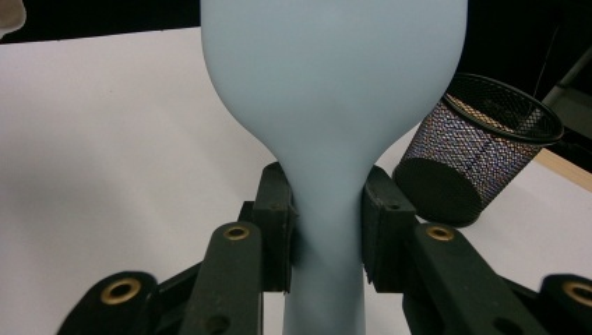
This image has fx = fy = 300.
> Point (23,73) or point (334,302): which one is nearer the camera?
Out of point (23,73) and point (334,302), closest to the camera is point (334,302).
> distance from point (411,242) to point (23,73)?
Taking depth into account, point (411,242) and point (23,73) are 40.5 cm apart.
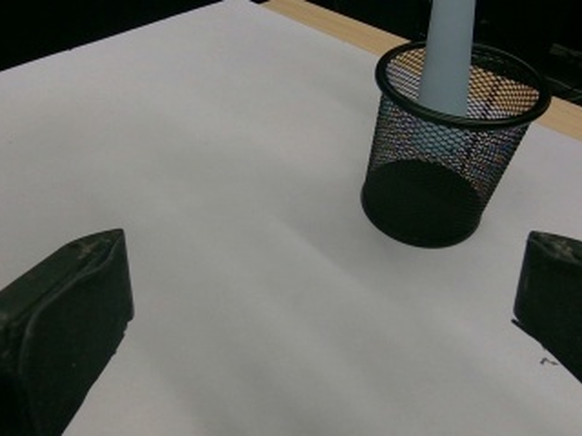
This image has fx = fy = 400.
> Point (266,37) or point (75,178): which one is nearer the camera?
Out of point (266,37) and point (75,178), closest to the camera is point (75,178).
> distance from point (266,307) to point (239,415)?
Taking depth into account, point (266,307) and point (239,415) are 5.9 cm apart.
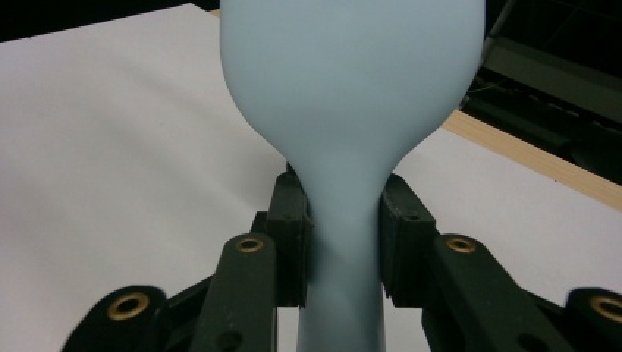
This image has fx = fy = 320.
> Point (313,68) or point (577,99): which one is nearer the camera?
Out of point (313,68) and point (577,99), closest to the camera is point (313,68).
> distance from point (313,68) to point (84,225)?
Taking depth into account, point (313,68) and point (84,225) are 24.8 cm apart.
